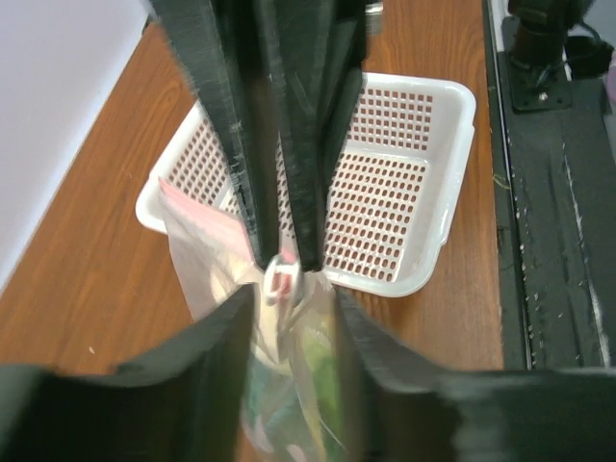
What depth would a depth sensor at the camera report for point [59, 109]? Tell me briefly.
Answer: 0.667 metres or so.
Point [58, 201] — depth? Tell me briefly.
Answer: Approximately 0.635 metres.
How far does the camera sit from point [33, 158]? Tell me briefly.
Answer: Estimated at 0.626 metres.
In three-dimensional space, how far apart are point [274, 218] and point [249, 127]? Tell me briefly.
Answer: Just about 0.028 metres.
